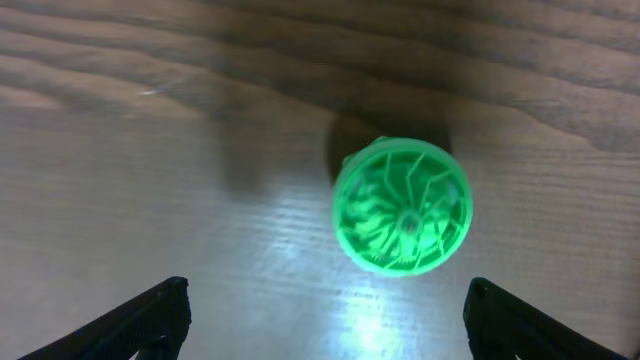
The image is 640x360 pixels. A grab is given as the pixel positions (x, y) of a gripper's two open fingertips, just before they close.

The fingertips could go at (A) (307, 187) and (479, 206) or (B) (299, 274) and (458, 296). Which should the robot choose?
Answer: A

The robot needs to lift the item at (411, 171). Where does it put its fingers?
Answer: [[317, 239], [477, 152]]

